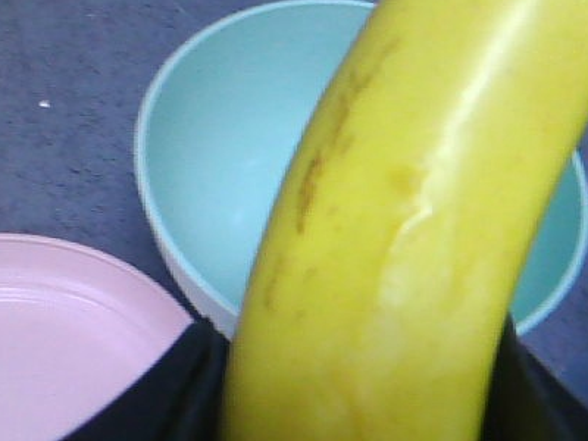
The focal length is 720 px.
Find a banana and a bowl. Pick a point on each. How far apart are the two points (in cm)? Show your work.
Banana: pixel (444, 128), depth ≈ 9.7 cm
Bowl: pixel (230, 105), depth ≈ 35.6 cm
Difference in the image plane ≈ 8.9 cm
Depth difference = 35.6 − 9.7 = 25.9 cm
Straight-line distance = √(difference in the image plane² + depth difference²) = √(8.9² + 25.9²) = 27.4 cm
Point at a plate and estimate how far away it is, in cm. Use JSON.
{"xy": [19, 332], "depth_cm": 31.6}
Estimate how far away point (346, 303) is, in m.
0.09
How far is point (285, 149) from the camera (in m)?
0.39
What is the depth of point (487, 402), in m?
0.11
